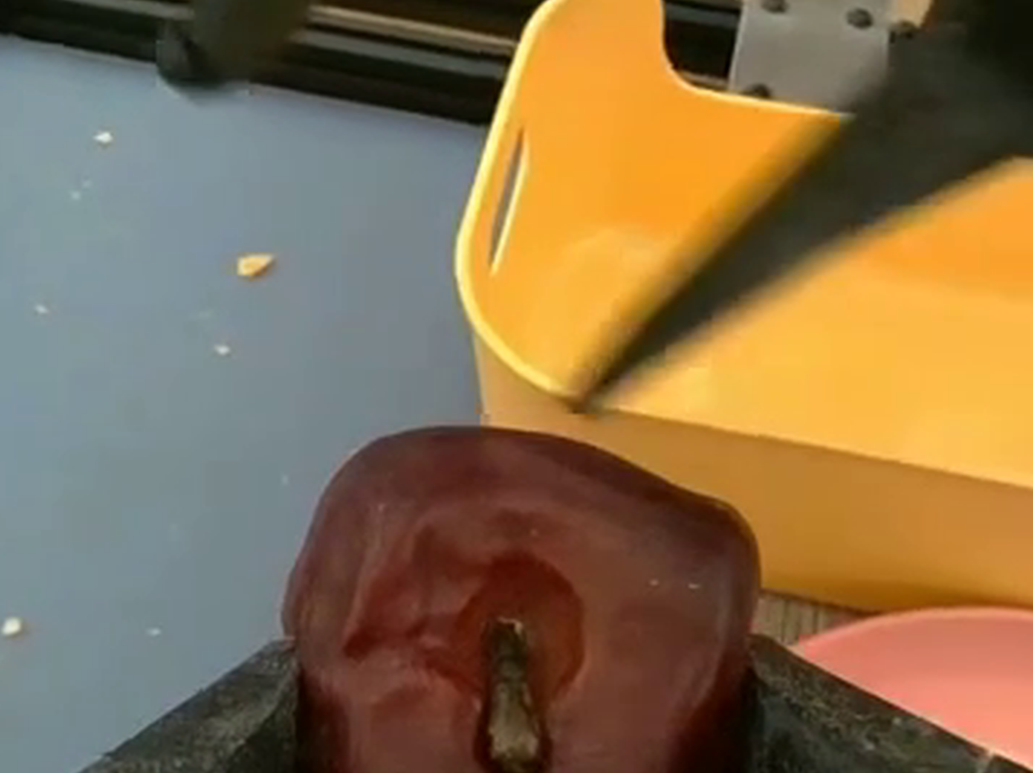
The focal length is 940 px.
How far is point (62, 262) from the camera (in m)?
0.290
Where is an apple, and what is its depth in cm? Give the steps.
Position in the image: (516, 678)
Edges: (300, 662), (743, 713)
Apparent size = √((743 - 300)² + (713 - 662)²) = 446 px
Physical size ≈ 4.7 cm
Depth = focal length · physical size / apparent size = 940 · 4.7 / 446 = 9.9 cm
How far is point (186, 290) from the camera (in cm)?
28.6
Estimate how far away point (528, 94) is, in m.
0.219
